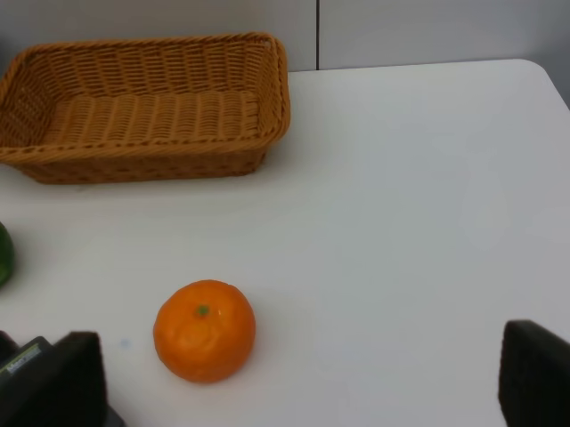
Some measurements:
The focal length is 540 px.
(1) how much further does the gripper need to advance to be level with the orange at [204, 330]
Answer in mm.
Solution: 214 millimetres
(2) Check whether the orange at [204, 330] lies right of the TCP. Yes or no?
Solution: No
